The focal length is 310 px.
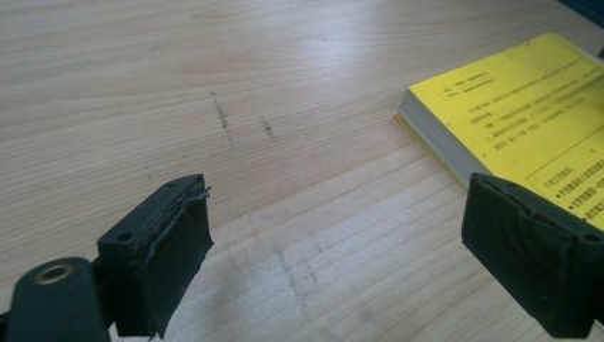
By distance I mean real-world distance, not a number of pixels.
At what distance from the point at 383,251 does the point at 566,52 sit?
190 mm

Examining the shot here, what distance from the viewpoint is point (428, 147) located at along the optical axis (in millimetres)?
167

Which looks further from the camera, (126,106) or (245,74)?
(245,74)

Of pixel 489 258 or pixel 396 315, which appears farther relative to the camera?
pixel 396 315

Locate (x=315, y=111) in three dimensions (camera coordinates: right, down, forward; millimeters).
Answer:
(8, -33, 177)

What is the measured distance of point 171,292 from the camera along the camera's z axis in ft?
0.234

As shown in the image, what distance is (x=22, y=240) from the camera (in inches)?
4.95

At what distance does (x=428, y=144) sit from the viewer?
0.543ft

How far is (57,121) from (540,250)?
20.6 centimetres

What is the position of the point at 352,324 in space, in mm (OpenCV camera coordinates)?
(20, 59, 118)

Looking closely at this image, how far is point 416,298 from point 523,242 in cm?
6.3

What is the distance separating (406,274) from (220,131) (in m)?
0.114

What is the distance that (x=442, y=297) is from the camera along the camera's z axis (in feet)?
0.412

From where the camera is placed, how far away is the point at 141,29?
0.207m

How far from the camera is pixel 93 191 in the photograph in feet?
0.458

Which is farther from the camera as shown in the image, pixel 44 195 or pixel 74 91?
pixel 74 91

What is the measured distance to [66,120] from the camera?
0.526ft

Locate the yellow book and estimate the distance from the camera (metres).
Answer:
[526, 121], 0.160 metres
